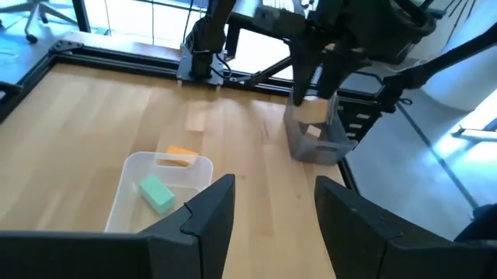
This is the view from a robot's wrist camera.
Q: As seen from the wrist camera, should the pale tan wooden block at pixel (309, 113) be pushed left or right so that it lines up with the gripper?
A: Left
Q: in the frame, does the pale tan wooden block at pixel (309, 113) sit left or right of the teal block at pixel (158, 194)?
A: Right
Q: As the frame is displayed, does the pale tan wooden block at pixel (309, 113) sit down or up from the teal block at pixel (158, 194)?
A: Up
Q: Is a 30 cm forward movement of the gripper going to undershoot the pale tan wooden block at pixel (309, 113) with the fingertips?
A: No
Q: Does the gripper overshoot the teal block at pixel (158, 194) with its fingertips when it advances 11 cm in its pointing direction?
A: No
